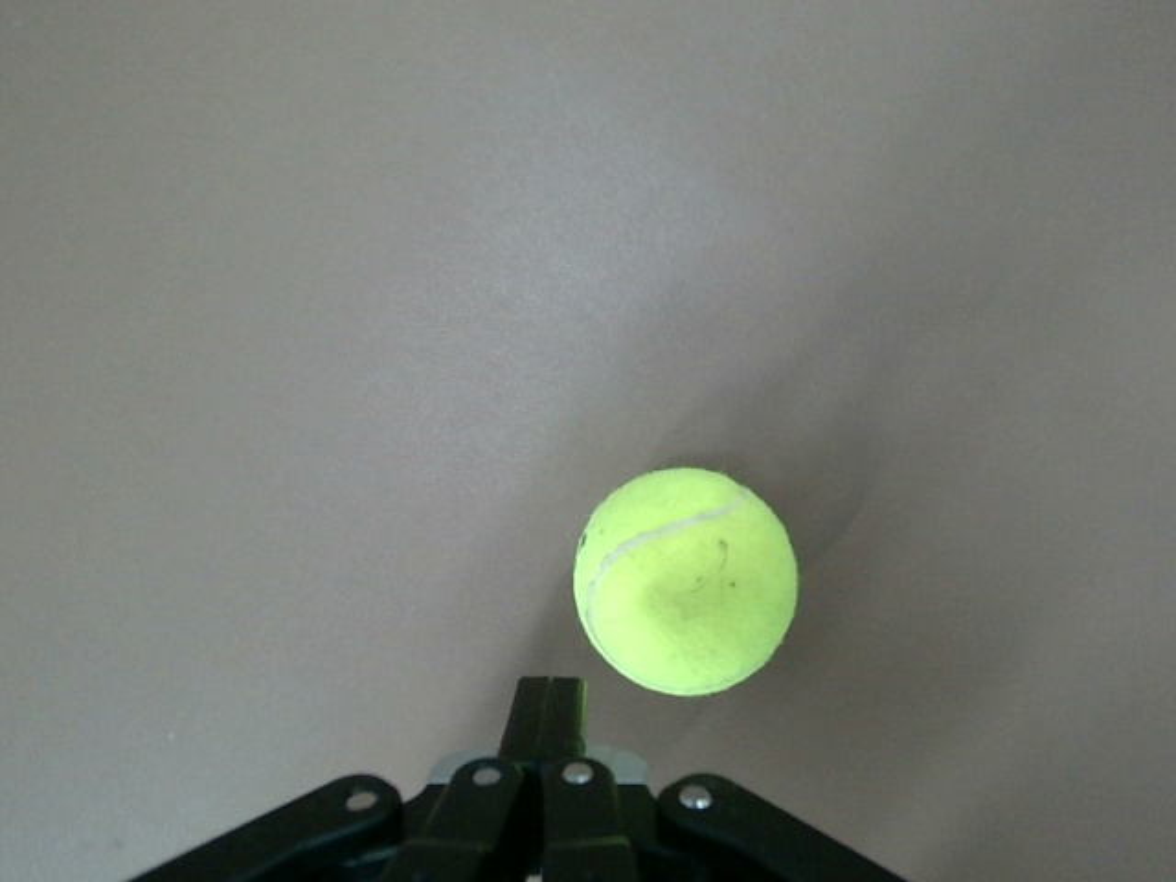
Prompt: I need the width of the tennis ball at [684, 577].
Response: Roughly 6.5 cm.

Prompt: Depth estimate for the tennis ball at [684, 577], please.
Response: Roughly 19.5 cm.

